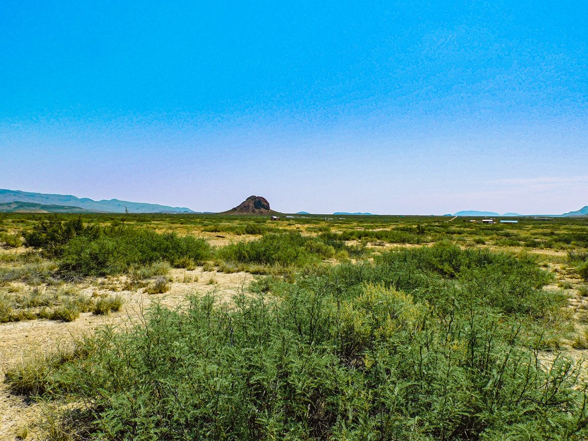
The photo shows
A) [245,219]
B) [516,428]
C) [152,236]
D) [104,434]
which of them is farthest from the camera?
[245,219]

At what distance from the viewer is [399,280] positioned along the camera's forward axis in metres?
6.40

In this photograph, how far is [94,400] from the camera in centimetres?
331

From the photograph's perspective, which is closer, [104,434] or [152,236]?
[104,434]

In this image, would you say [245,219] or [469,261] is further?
[245,219]

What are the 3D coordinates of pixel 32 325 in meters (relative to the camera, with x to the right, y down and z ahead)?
(-5.23, 2.11, 5.47)

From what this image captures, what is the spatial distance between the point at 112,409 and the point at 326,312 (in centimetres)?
242

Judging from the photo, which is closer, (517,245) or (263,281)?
(263,281)

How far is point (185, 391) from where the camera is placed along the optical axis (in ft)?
7.70

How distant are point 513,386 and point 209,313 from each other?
351 centimetres

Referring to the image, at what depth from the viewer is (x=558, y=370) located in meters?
2.49

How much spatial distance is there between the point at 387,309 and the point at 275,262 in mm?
8223

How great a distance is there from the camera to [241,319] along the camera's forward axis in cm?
365

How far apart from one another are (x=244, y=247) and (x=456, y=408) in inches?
449

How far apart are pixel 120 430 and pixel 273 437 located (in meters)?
1.70

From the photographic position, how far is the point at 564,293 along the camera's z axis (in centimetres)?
823

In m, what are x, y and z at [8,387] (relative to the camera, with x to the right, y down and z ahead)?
(-3.80, 2.22, 3.64)

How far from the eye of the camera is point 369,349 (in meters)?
3.34

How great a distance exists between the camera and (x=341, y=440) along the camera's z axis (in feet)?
6.50

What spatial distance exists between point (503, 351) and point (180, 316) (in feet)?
12.9

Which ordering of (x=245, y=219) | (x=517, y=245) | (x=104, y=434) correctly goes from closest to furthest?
(x=104, y=434)
(x=517, y=245)
(x=245, y=219)

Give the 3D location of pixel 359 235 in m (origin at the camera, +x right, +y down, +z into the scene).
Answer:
(6.05, 1.35, 25.17)

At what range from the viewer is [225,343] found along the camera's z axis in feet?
10.8
